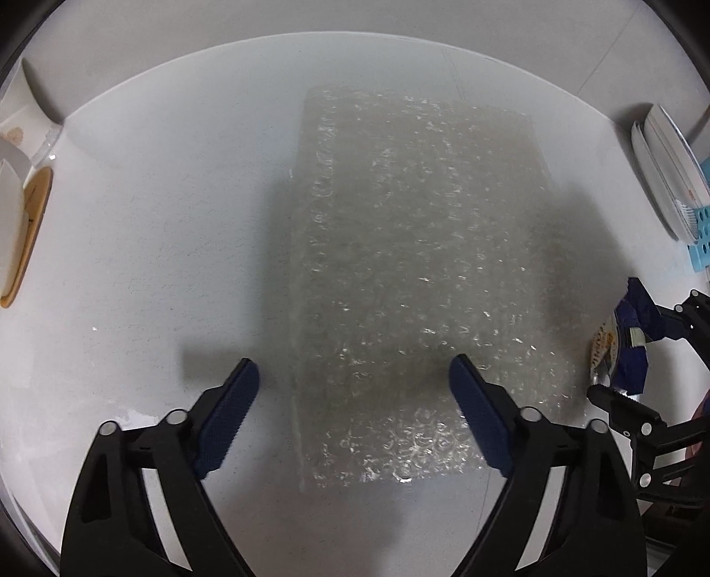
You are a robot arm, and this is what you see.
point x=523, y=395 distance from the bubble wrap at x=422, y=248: 9.7 cm
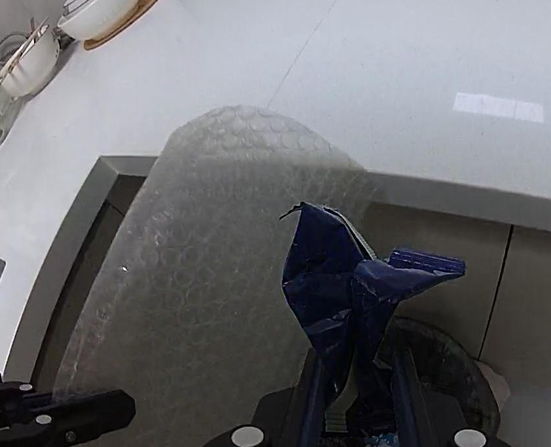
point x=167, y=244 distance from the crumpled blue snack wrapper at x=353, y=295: 11.0 cm
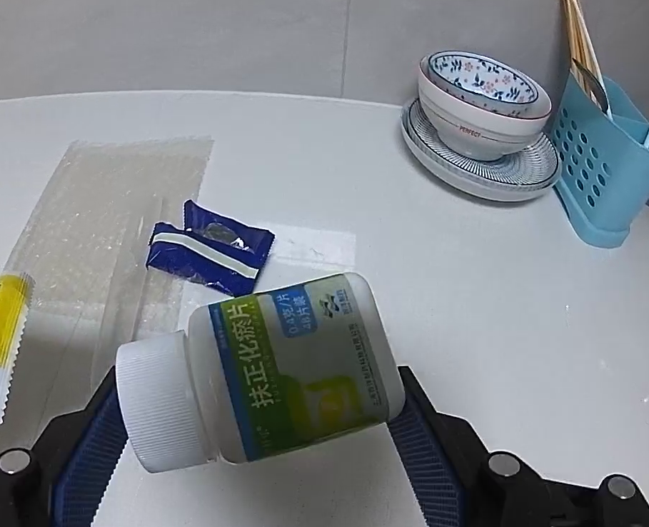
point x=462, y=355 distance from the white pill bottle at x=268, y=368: 26.7 cm
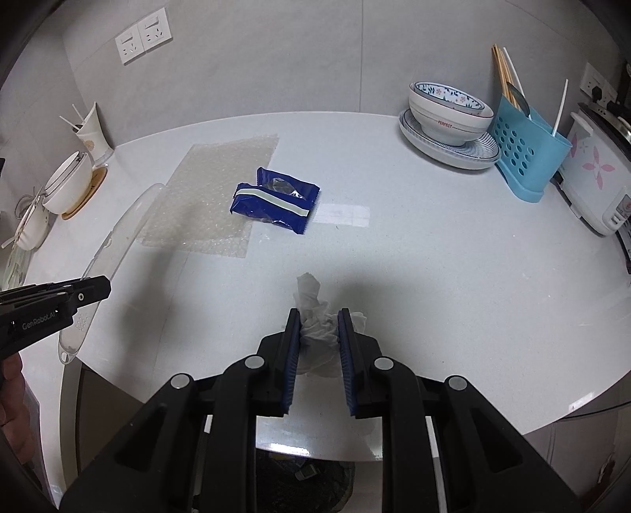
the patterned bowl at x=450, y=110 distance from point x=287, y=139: 27.0 cm
